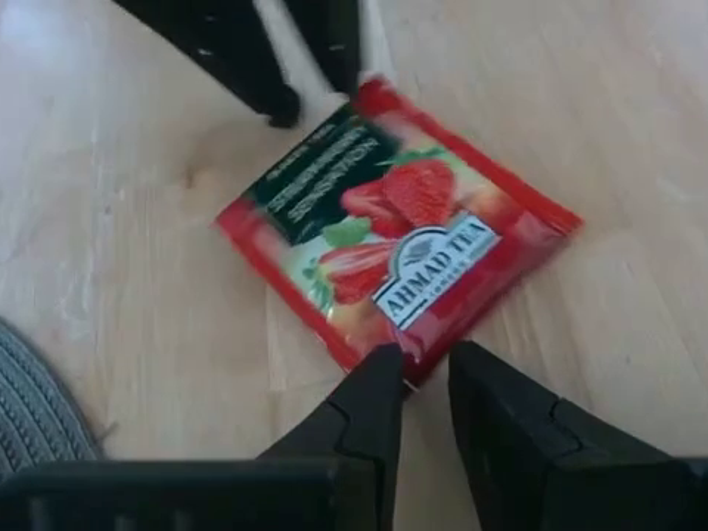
Prompt: If you measured straight from the point at (x=481, y=44) to the point at (x=353, y=283) with a ruler, what would you get?
A: 0.06 meters
B: 0.02 meters
C: 0.03 meters
Response: A

Prompt: Estimate depth: the point at (x=155, y=232).
A: 0.22 meters
B: 0.44 meters
C: 0.05 meters
D: 0.11 meters
Response: D

Prompt: Depth to the point at (x=602, y=334), please.
A: 0.07 meters
B: 0.14 meters
C: 0.25 meters
Response: A

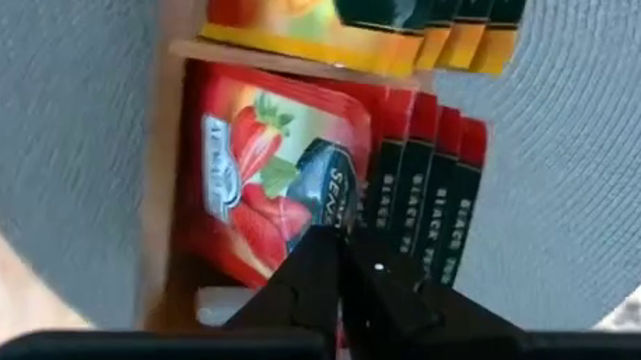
Prompt: If you measured straight from the point at (x=444, y=325) to the red tea sachet @ (x=277, y=191) with a ruler, what would you get?
A: 0.12 meters
B: 0.06 meters
Response: B

Prompt: Estimate depth: the point at (x=317, y=116).
A: 0.20 meters
B: 0.11 meters
Response: B

Prompt: Depth to the red tea sachet @ (x=277, y=191), please.
A: 0.29 meters
B: 0.18 meters
C: 0.46 meters
D: 0.12 meters
Response: D

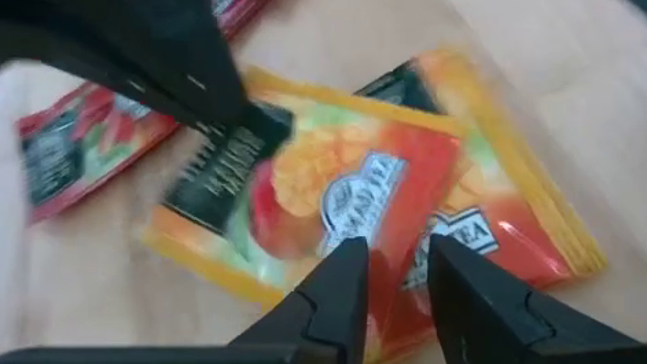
Prompt: If you measured straight from the orange-yellow sachet @ (x=363, y=192) to the point at (x=164, y=272) with a ruler, what would you get?
A: 0.02 meters
B: 0.04 meters
C: 0.15 meters
D: 0.08 meters
Response: D

Prompt: Estimate depth: the orange-yellow sachet @ (x=363, y=192).
A: 0.08 meters
B: 0.12 meters
Response: B

Prompt: Depth to the point at (x=551, y=308), please.
A: 0.07 meters
B: 0.12 meters
C: 0.40 meters
D: 0.22 meters
Response: A

